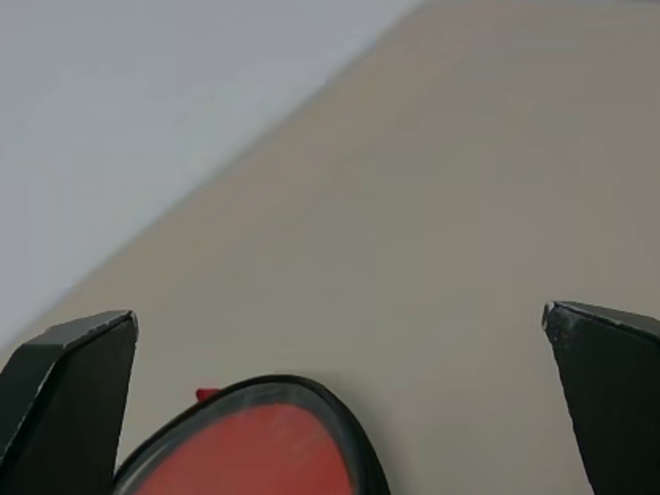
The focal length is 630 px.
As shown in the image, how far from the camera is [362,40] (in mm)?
607

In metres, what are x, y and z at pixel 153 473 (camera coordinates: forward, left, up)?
(0.301, 0.088, -0.113)

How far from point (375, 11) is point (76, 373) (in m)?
0.582

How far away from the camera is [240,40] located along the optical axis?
0.576 metres

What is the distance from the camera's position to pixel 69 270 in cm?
62.0

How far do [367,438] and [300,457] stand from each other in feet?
0.100

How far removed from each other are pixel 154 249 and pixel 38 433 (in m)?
0.498

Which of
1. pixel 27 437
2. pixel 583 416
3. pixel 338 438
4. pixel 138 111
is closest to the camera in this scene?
pixel 27 437

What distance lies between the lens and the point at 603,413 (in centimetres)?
8.9

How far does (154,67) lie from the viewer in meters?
0.564

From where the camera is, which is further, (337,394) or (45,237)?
(45,237)

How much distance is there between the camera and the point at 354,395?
0.880 feet

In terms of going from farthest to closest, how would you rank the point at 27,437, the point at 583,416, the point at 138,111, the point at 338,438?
1. the point at 138,111
2. the point at 338,438
3. the point at 583,416
4. the point at 27,437

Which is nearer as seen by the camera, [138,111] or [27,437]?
[27,437]

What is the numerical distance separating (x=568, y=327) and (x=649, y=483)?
0.087 ft

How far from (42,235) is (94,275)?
68 mm

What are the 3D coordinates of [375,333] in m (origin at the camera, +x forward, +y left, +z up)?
(0.293, -0.020, -0.040)

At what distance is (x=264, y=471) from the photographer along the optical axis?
0.843 ft

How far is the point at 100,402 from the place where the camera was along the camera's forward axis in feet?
0.267

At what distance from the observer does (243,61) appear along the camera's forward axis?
0.585m

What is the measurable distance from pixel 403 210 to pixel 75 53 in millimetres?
353

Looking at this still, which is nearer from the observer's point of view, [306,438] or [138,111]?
[306,438]

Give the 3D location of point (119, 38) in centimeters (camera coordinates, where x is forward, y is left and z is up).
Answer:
(54.5, 18.8, 18.6)
